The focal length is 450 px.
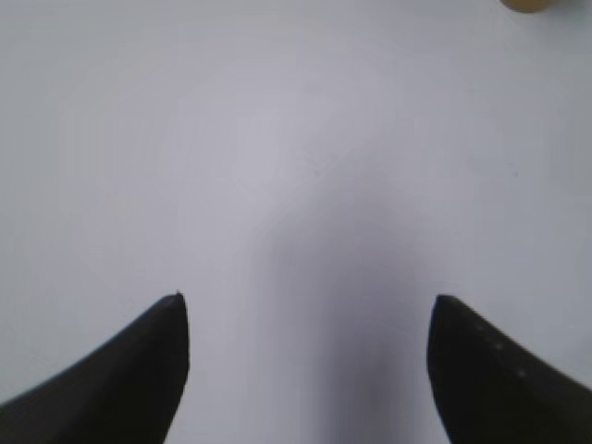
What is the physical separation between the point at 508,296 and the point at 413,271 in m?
0.07

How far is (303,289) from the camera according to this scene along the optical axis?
1.167ft

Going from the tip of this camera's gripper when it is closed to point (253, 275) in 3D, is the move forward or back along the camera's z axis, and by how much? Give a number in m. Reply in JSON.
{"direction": "forward", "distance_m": 0.239}

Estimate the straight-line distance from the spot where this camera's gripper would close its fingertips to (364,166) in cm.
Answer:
24.4

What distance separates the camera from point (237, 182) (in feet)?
1.18

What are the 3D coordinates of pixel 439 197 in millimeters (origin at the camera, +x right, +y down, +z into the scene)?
(107, -9, 346)

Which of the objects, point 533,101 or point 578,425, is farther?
point 533,101

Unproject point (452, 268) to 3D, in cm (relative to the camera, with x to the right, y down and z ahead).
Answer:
(11.7, 4.5, 34.6)

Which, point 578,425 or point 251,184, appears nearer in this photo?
point 578,425

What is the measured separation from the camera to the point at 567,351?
1.119ft

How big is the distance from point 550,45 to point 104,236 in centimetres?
37.2

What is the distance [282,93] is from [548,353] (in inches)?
11.08

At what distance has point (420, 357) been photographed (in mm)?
350

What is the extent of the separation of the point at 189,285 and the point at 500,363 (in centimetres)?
30.7

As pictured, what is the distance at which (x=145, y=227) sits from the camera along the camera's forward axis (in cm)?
36.5

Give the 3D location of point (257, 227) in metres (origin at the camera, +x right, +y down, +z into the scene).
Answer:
(-0.032, 0.014, 0.358)

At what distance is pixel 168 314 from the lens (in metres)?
0.10

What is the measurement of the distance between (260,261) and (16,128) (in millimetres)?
226

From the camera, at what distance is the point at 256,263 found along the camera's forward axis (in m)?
0.36

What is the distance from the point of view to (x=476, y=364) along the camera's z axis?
9.0cm

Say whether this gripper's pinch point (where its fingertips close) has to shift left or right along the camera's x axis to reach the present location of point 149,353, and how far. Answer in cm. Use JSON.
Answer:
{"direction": "left", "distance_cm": 3.3}

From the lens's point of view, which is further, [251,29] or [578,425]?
[251,29]

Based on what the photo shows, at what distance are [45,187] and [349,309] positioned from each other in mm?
263

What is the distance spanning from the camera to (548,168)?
1.114 ft

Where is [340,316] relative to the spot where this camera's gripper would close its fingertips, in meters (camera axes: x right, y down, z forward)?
(0.031, 0.051, 0.234)
